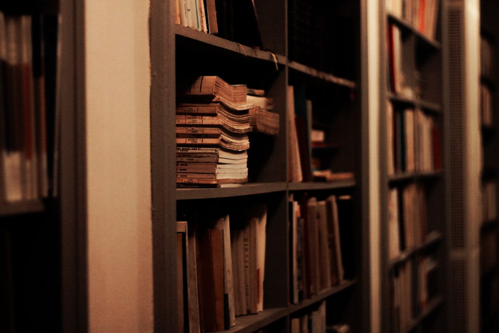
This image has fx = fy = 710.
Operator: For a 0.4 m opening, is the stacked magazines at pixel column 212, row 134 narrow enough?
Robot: yes
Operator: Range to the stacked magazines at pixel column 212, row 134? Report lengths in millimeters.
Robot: 1534 mm
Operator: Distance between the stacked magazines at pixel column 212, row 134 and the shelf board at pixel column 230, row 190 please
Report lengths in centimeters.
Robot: 12.9 cm
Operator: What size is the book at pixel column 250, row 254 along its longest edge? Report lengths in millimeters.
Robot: 262 mm
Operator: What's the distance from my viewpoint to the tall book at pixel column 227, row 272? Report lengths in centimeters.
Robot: 155.3 cm
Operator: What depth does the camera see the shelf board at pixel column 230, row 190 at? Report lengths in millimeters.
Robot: 1539 mm
